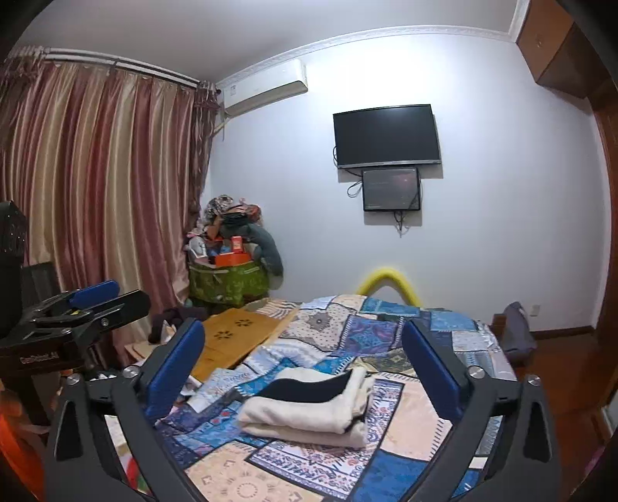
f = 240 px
(1) Say which is more distant from the camera: the spot at pixel column 420, row 211 or the spot at pixel column 180, row 261.
Solution: Probably the spot at pixel column 180, row 261.
(2) How much greater is the camera distance to the spot at pixel column 232, row 178 than to the spot at pixel column 391, row 159 (feet)? A rough figure will do.
Solution: By about 2 feet.
(3) how far the spot at pixel column 205, row 289 from the spot at pixel column 232, row 178
(in feet) A rough figure will do.
Solution: approx 4 feet
(4) Say the depth of the spot at pixel column 416, row 266. (in feet) A rough figure will do.
Solution: 5 feet, roughly.
(5) What's the z-distance of the spot at pixel column 120, row 174 from the camera (feet)? A rough figure will do.
Solution: Its depth is about 4 feet.
(6) Length of the straight line joining the spot at pixel column 420, row 211 and the spot at pixel column 120, row 174 (feet)? A rough figure will do.
Solution: ~7 feet
(7) How far off is the spot at pixel column 205, row 289 from whoever took this picture (feet)? A rough figure will do.
Solution: I'd say 6 feet.
